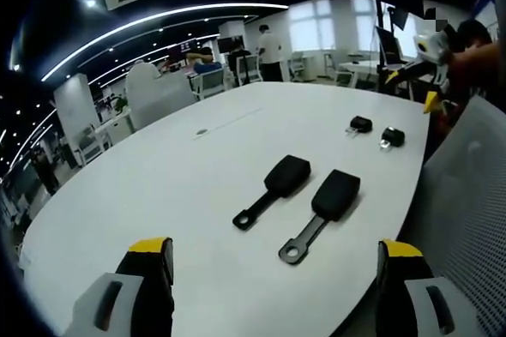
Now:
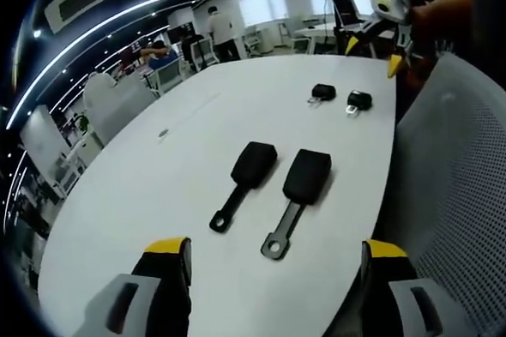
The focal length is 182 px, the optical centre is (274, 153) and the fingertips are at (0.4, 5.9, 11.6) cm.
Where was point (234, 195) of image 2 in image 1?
[263, 199]
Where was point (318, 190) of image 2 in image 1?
[344, 209]
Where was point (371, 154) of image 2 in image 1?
[397, 186]
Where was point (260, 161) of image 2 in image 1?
[294, 174]
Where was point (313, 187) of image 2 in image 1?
[340, 205]
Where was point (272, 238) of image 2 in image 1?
[291, 244]
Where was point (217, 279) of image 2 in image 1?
[228, 273]
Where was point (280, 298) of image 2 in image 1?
[287, 302]
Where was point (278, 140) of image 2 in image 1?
[313, 158]
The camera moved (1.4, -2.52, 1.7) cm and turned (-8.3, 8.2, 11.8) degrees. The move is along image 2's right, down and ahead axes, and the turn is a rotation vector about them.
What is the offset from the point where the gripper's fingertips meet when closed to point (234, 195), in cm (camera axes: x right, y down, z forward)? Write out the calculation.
In image 1: (263, 199)
Lens distortion: small
Corrected for the turn = (263, 199) rotated by (8.3, -8.2, -11.8) degrees = (244, 176)
Disparity in y = 176 - 195 = -19 px
Pixels from centre = 176 - 153 = 23 px
Depth = (focal length * move down - pixels from centre * move ahead) / disparity = (182 * (-2.52) - 23 * 1.7) / (-19) = (-458.64 - 39.1) / (-19) = -497.74 / (-19) = 26.2 cm
Right of the camera: about -6.0 cm
Down from the camera: about 6.2 cm
From the fingertips = (right, down, depth) - fingertips = (-6.0, 6.2, 26.2) - (0.4, 5.9, 11.6) = (-6.4, 0.3, 14.6) cm
Would closing now pinch that exact spot? no
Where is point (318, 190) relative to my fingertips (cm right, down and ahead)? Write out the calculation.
In image 1: (344, 209)
Lens distortion: small
Corrected for the turn = (344, 209) rotated by (8.3, -8.2, -11.8) degrees = (321, 168)
Disparity in y = 168 - 190 = -22 px
Pixels from centre = 168 - 153 = 15 px
Depth = (focal length * move down - pixels from centre * move ahead) / disparity = (182 * (-2.52) - 15 * 1.7) / (-22) = (-458.64 - 25.5) / (-22) = -484.14 / (-22) = 22.0 cm
Right of the camera: about 5.5 cm
Down from the camera: about 4.6 cm
From the fingertips = (right, down, depth) - fingertips = (5.5, 4.6, 22.0) - (0.4, 5.9, 11.6) = (5.1, -1.3, 10.4) cm
Would closing now pinch that exact spot? no
